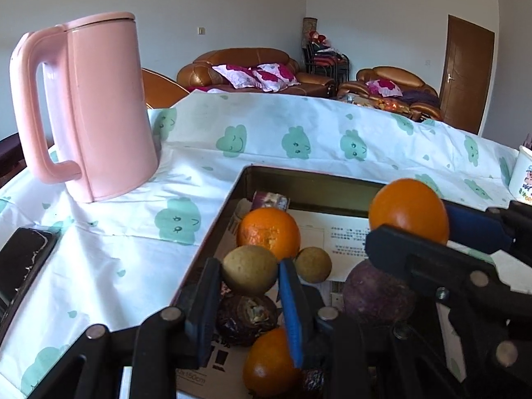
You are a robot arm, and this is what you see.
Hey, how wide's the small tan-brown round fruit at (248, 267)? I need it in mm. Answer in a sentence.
The estimated width of the small tan-brown round fruit at (248, 267) is 25 millimeters.
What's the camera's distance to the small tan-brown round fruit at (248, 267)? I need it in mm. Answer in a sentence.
The small tan-brown round fruit at (248, 267) sits 109 millimeters from the camera.
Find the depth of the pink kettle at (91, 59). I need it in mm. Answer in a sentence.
The depth of the pink kettle at (91, 59) is 186 millimeters.
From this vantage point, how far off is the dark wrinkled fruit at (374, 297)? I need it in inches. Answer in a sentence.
The distance between the lens and the dark wrinkled fruit at (374, 297) is 4.9 inches.
